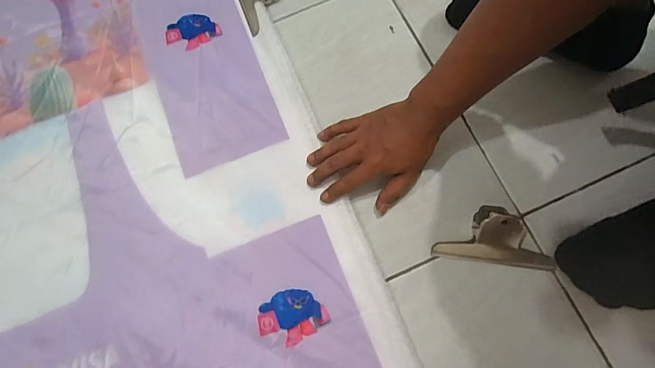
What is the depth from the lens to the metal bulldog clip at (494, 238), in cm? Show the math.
Edge pixels: (431, 249), (556, 266)
Actual size across the view ≈ 14.9 cm
Apparent size = √((556 − 431)² + (266 − 249)²) = 126 px
Focal length ≈ 370 px
Distance from the camera = focal length × actual size / apparent size = 370 × 14.9 / 126 = 43.8 cm
